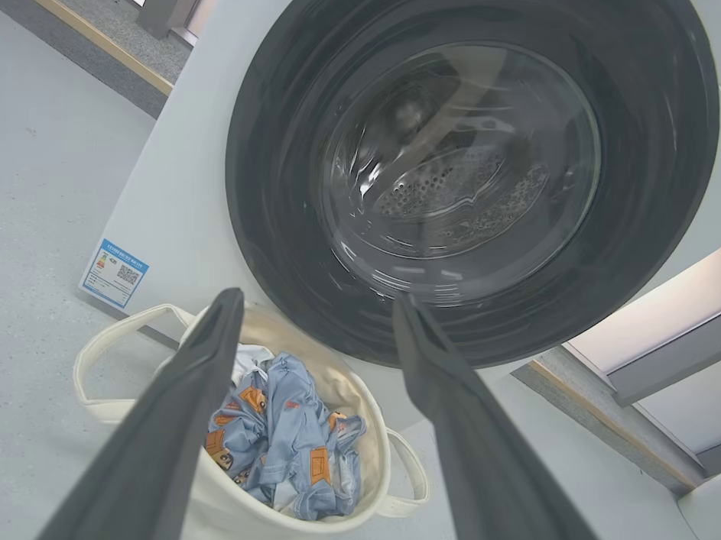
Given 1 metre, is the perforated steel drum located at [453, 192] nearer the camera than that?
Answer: Yes.
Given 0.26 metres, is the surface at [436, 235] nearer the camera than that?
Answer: No.
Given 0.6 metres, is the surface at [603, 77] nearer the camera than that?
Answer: Yes.
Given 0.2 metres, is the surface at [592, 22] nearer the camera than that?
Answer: No.
